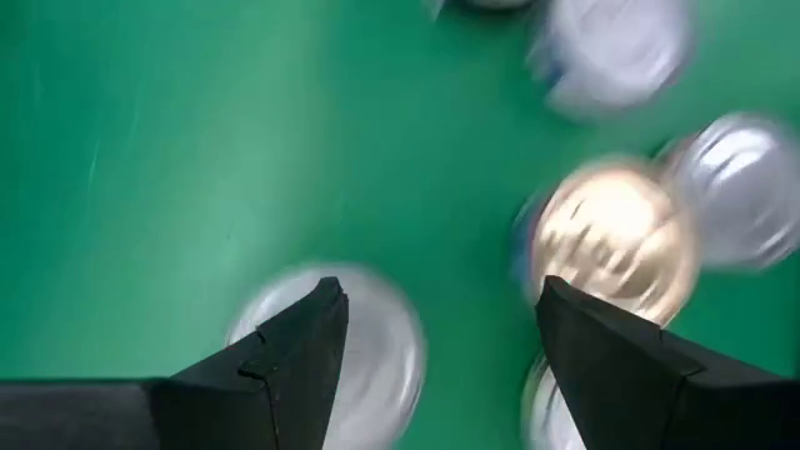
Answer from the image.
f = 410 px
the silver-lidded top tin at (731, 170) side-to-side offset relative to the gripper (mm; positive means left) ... -177
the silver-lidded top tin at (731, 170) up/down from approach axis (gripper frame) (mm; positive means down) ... -9
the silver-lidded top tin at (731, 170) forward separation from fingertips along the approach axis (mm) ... 130
